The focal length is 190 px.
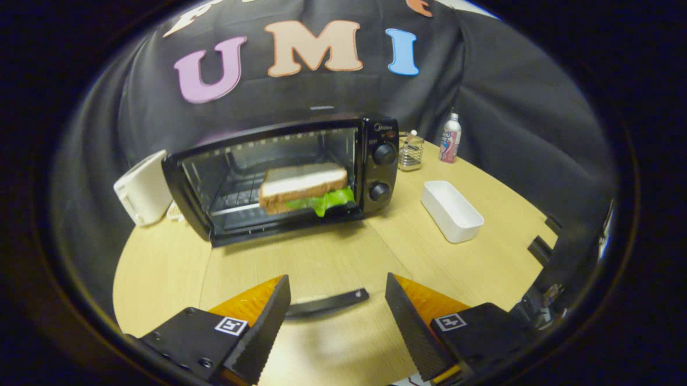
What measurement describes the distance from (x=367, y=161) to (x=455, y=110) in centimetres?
97.3

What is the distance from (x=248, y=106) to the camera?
1.803 ft

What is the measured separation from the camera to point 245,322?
5.9 cm

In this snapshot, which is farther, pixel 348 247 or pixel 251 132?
pixel 348 247

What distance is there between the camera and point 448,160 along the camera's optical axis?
0.57 metres

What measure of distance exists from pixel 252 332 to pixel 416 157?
54.7 centimetres

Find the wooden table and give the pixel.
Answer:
(323, 259)

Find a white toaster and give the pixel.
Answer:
(143, 188)

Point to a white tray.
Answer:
(451, 211)

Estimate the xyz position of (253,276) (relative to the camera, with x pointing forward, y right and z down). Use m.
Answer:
(0.231, -0.130, 0.138)

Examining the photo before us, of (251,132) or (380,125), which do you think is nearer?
(251,132)

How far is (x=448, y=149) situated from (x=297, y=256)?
22.81 inches

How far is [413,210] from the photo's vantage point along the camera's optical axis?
36.0cm

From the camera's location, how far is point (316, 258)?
0.864 ft

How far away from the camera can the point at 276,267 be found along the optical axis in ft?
0.81

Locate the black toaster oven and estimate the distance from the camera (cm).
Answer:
(370,160), 26.3 cm

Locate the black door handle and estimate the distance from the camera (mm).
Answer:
[328,303], 178 mm

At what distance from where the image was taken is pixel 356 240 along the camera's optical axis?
295mm

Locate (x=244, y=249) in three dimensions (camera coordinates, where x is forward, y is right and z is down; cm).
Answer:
(27.5, -16.6, 10.7)

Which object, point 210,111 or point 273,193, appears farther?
point 210,111

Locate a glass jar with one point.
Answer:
(410, 152)

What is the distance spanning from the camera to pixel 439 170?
0.53m

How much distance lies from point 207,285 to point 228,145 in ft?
0.78
